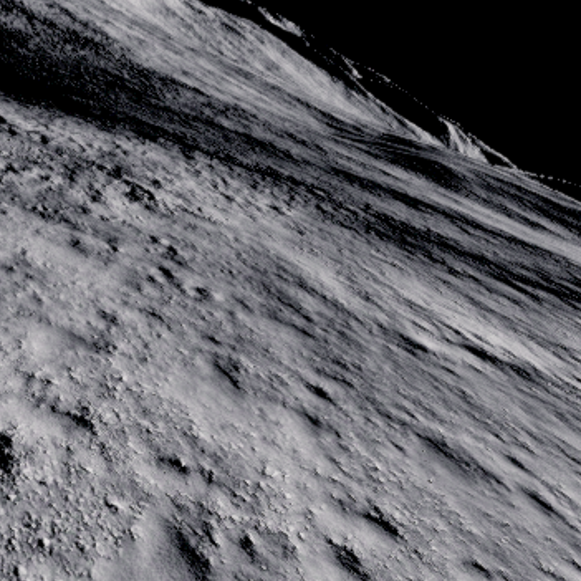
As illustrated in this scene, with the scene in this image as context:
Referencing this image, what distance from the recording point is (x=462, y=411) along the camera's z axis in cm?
1195

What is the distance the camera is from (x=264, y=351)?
35.4ft

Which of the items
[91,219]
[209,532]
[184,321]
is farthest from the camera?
[91,219]

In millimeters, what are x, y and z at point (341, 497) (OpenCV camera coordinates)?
(682, 2808, 7130)

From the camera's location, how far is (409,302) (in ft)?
67.8

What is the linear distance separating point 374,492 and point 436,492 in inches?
49.8

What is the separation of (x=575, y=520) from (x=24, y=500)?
879 centimetres

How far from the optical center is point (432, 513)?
7647mm

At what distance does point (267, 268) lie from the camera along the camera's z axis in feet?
56.5

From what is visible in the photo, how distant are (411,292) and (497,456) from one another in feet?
40.9

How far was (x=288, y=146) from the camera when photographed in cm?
6298

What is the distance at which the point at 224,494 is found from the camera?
6.23m

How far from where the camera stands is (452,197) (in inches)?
2990

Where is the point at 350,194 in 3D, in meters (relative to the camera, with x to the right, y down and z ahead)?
(4.86, -7.93, 44.79)

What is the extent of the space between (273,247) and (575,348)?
13.8m

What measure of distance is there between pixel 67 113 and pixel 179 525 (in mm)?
43979

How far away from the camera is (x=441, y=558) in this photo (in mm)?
6755

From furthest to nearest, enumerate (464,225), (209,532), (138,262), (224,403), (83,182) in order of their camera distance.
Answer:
(464,225) > (83,182) > (138,262) > (224,403) > (209,532)

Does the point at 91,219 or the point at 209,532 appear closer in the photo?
the point at 209,532

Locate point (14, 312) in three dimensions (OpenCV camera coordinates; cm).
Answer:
(-452, 36, 838)

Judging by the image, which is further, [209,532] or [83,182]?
[83,182]

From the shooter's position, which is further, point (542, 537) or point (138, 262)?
point (138, 262)

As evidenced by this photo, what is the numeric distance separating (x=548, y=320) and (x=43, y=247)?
23520 millimetres
